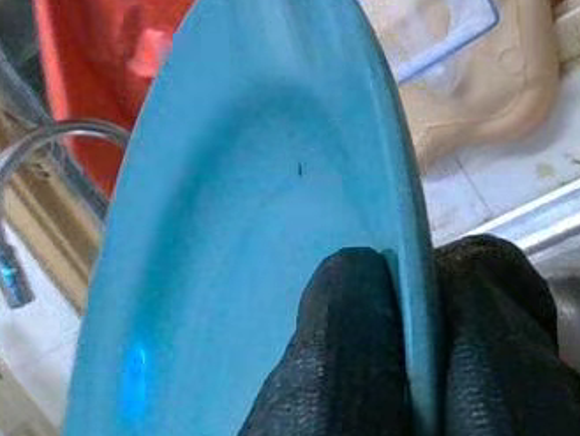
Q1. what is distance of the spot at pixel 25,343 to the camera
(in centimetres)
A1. 97.2 cm

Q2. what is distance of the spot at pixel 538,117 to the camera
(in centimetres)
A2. 56.0 cm

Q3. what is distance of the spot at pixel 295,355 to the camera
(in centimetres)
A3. 7.1 cm

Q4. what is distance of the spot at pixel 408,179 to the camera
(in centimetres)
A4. 8.2 cm

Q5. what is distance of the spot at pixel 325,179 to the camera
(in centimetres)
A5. 14.9 cm

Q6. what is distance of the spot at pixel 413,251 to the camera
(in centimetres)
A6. 7.6 cm

